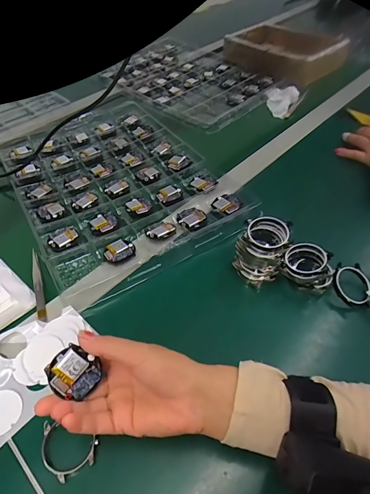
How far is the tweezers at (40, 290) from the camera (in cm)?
41.6
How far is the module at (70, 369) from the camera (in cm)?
27.3
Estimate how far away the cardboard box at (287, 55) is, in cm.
85.7
